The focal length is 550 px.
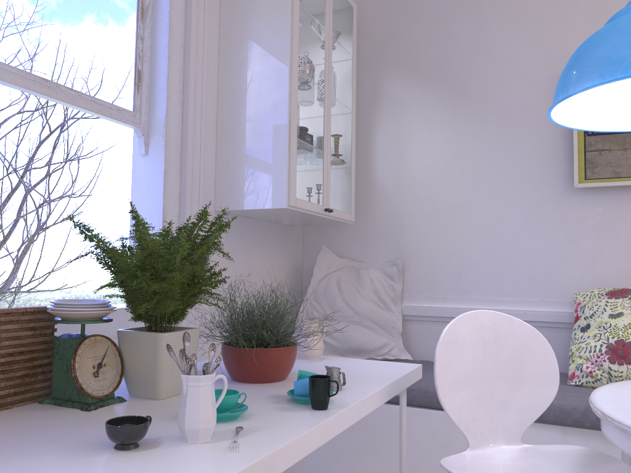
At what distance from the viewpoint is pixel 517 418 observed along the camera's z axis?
166 centimetres

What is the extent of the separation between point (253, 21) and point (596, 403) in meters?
2.10

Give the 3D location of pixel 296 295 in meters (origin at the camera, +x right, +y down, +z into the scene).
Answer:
(-0.11, 0.36, 3.32)

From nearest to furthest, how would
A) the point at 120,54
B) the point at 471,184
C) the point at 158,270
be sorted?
the point at 158,270 → the point at 120,54 → the point at 471,184

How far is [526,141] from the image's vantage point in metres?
2.90

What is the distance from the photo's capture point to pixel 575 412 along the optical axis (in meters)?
2.03

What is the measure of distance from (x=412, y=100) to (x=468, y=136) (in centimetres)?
40

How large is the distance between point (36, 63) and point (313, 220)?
5.05ft

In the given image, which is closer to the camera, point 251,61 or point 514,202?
point 251,61

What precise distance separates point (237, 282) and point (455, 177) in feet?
4.37

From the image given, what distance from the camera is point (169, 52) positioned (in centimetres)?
236

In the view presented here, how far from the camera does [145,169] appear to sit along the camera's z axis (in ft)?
7.75

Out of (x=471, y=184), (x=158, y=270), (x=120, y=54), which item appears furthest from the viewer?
(x=471, y=184)

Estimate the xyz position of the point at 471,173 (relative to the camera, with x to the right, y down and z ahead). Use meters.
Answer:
(0.86, -0.35, 3.01)

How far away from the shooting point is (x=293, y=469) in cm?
253

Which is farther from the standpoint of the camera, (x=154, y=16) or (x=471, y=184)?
(x=471, y=184)

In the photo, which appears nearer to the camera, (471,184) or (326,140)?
(326,140)

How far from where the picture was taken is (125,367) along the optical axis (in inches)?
56.0

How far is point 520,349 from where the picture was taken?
170cm

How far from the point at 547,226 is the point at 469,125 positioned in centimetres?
69

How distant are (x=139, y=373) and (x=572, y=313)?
2.19m

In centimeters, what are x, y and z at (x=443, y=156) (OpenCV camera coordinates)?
(72, -45, 308)

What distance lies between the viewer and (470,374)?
64.9 inches
